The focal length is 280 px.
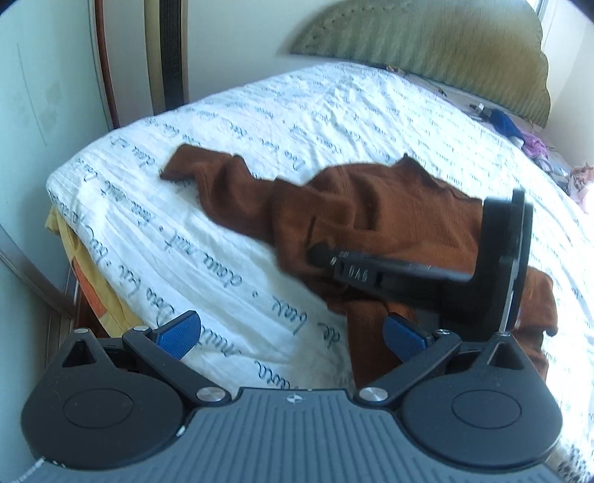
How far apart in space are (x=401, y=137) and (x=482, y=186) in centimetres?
19.7

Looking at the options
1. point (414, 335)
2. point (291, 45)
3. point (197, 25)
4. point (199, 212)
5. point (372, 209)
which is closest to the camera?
point (414, 335)

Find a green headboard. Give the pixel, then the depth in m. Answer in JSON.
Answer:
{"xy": [426, 48], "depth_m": 0.894}

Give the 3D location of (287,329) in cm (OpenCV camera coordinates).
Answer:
(-0.5, 7.1, 23.9)

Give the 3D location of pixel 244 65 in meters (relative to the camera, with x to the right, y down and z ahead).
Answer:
(-0.188, -0.720, 0.906)

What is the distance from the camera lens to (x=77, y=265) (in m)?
0.253

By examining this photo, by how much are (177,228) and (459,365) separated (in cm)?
27.8

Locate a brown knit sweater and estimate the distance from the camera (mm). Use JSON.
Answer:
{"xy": [371, 219], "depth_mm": 326}

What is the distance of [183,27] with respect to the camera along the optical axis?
57.3 cm

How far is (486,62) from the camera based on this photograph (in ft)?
3.103

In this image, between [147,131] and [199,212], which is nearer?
[199,212]

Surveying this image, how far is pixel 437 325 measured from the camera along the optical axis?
155mm

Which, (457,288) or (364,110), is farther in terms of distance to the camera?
(364,110)

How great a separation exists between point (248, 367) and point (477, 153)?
0.674 meters

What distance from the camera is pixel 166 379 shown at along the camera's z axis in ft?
0.210

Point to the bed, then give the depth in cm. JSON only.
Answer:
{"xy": [297, 122], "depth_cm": 42.5}

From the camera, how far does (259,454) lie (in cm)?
4.2

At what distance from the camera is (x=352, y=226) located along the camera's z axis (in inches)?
12.02

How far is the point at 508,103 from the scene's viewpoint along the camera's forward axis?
3.909 feet

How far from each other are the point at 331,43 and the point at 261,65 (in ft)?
0.966
